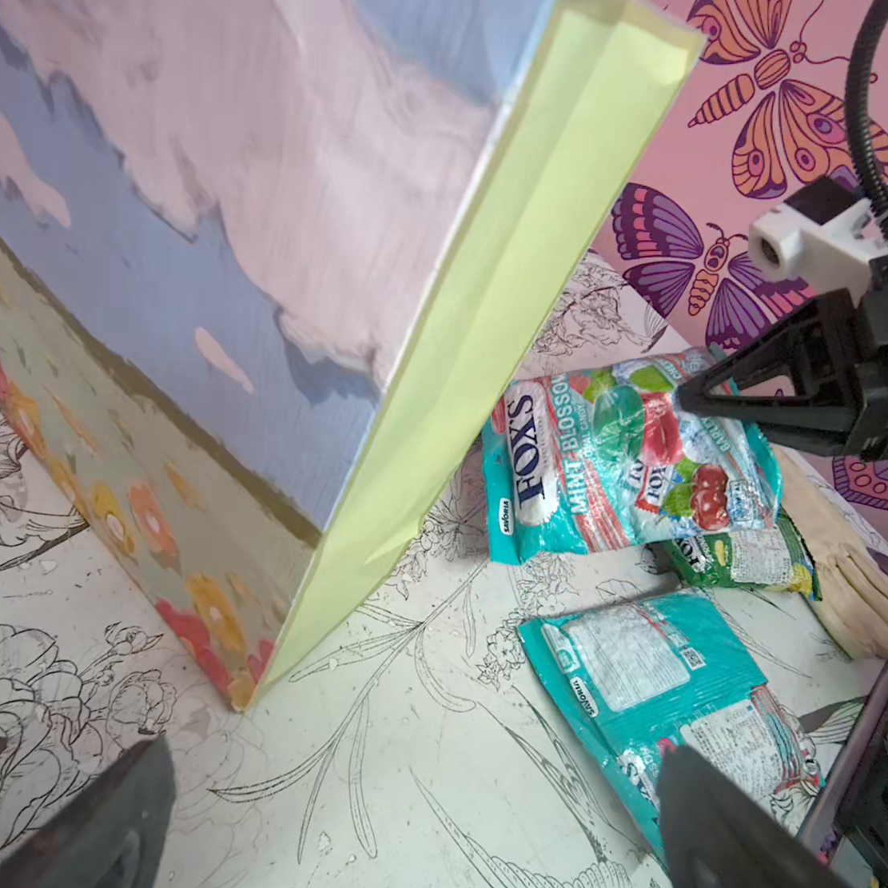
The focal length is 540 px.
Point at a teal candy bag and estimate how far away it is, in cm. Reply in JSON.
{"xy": [610, 471], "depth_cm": 32.7}
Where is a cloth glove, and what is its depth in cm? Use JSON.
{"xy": [866, 614], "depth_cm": 45.6}
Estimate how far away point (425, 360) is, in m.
0.12
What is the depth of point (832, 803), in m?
0.35
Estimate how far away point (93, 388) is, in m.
0.20
